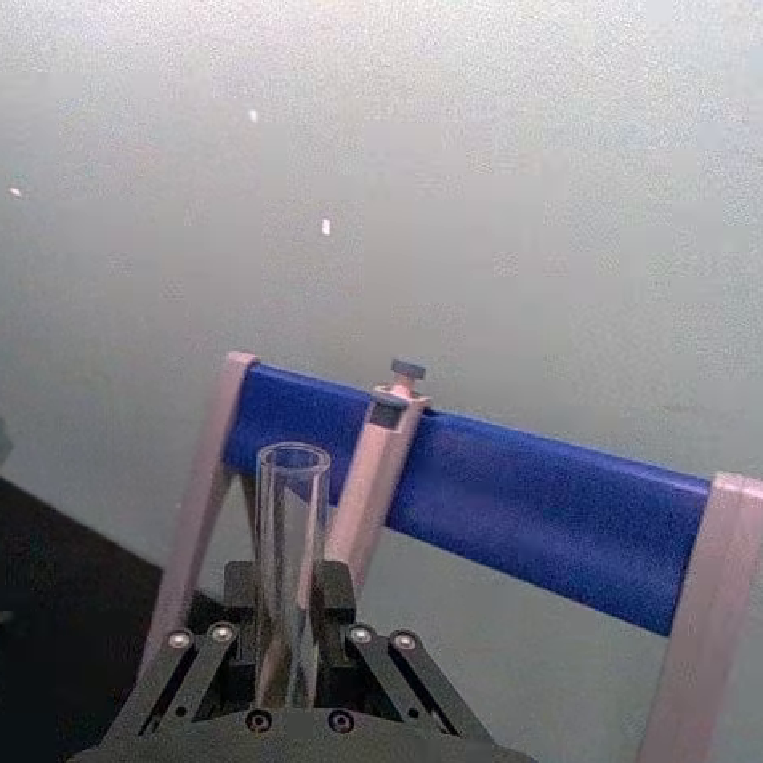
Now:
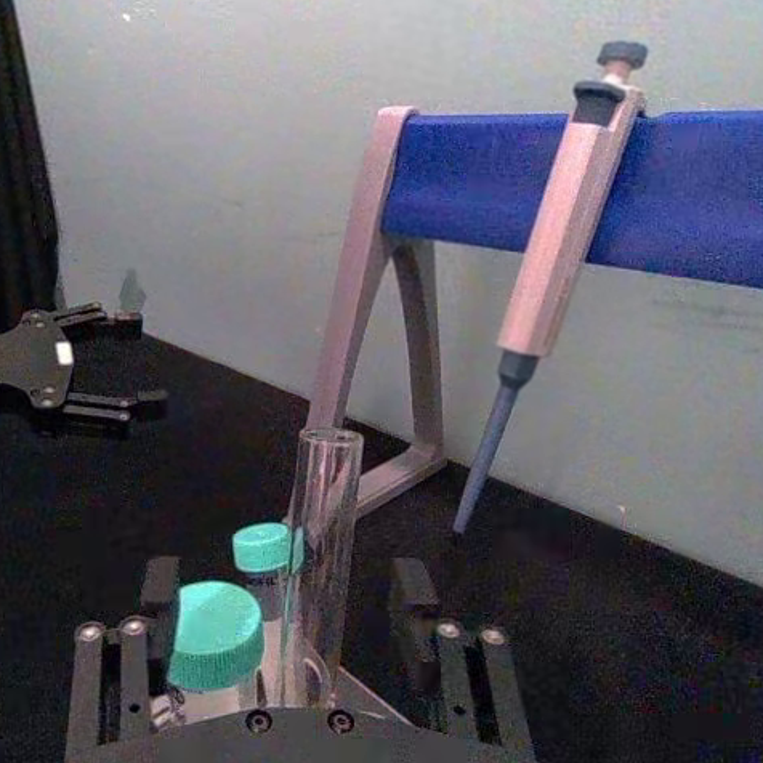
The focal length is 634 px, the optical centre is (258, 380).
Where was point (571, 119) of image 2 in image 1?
[370, 416]
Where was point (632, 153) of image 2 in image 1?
[421, 439]
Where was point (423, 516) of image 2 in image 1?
hidden
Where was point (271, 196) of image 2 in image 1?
[139, 375]
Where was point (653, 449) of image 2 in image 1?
[461, 652]
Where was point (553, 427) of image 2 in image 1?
[381, 623]
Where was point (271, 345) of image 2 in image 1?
[133, 512]
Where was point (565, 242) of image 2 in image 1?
[364, 518]
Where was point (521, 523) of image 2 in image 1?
hidden
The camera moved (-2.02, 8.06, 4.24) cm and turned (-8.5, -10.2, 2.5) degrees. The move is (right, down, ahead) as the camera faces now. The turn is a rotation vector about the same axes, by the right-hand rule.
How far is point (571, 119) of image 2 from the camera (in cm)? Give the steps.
Same point in image 1: (370, 416)
Lens distortion: small
Corrected for the turn = (370, 416) rotated by (8.5, 10.2, -2.5) degrees = (492, 313)
Parallax in y = 313 - 119 = 194 px
Pixels from centre = 313 - 380 = -67 px
Depth = (focal length · move down - pixels from centre · move ahead) / parallax = (634 · 8.06 - (-67) · 4.24) / 194 = (5110.04 - (-284.08)) / 194 = 5394.12 / 194 = 27.8 cm
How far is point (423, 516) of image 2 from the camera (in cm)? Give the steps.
Same point in image 1: hidden, so can't triangulate
Depth by eye ≈ 45.9 cm
